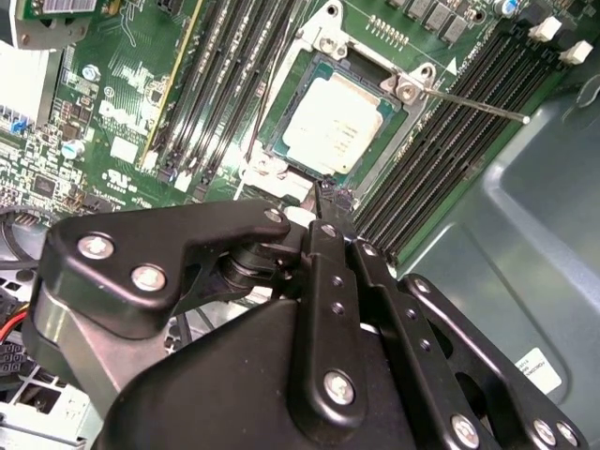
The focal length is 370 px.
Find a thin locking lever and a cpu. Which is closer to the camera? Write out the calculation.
Thin locking lever: pixel (469, 102), depth: about 15.0 cm
Cpu: pixel (337, 123), depth: about 19.2 cm
Compare the depths: 15.0 < 19.2
Answer: thin locking lever
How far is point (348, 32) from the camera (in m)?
0.177
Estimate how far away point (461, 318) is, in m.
0.114
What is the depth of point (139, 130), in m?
0.202
